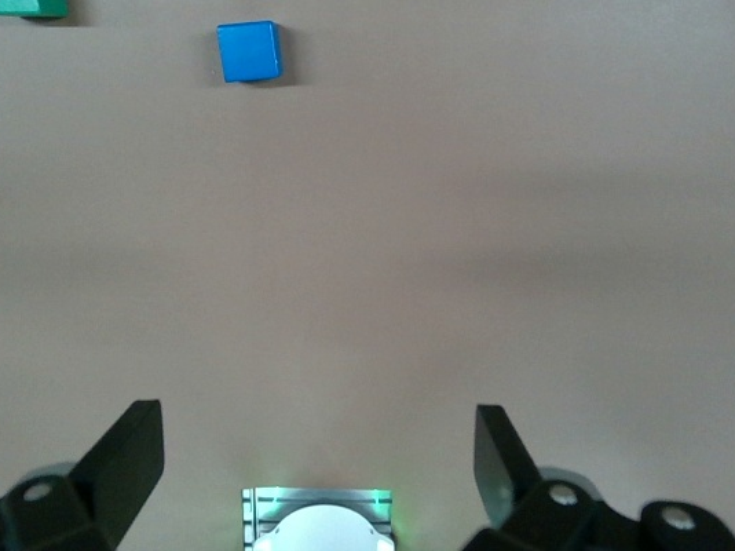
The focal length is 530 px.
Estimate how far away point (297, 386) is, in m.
0.630
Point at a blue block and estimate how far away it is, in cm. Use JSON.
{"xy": [248, 44], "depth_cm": 46.5}
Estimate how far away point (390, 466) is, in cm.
67.0
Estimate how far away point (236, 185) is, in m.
0.553
